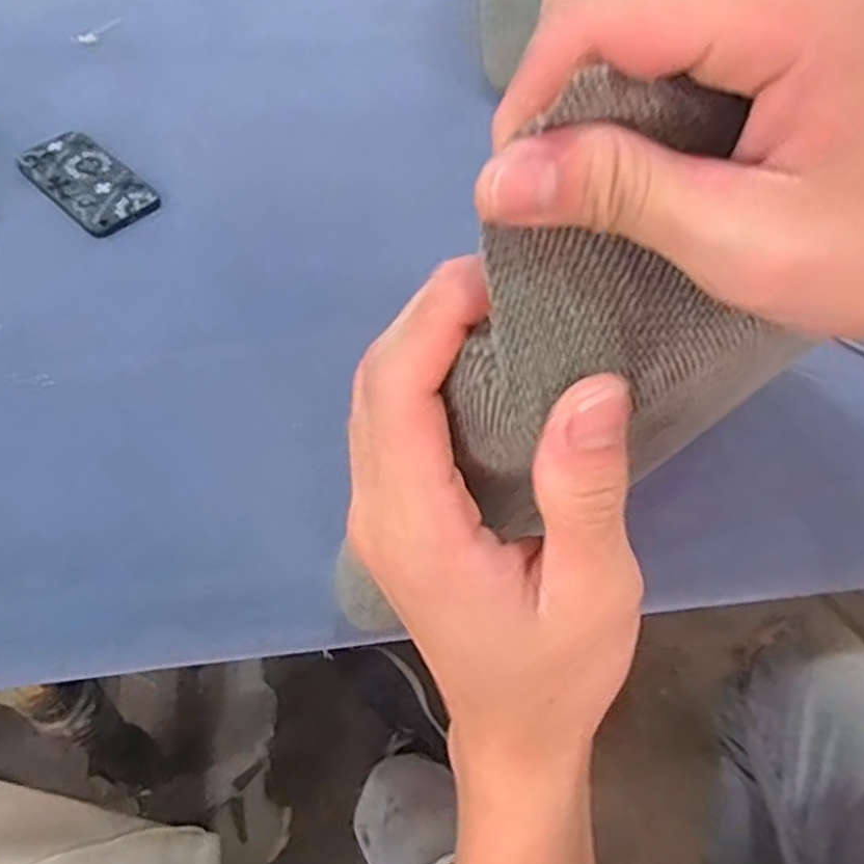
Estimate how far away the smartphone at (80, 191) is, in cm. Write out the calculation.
Edge pixels: (40, 143), (132, 224)
Physical span across the view ≈ 12.4 cm
Apparent span = √((132 - 40)² + (224 - 143)²) = 123 px
Focal length ≈ 780 px
Depth = focal length × physical span / apparent span = 780 × 12.4 / 123 = 78.6 cm
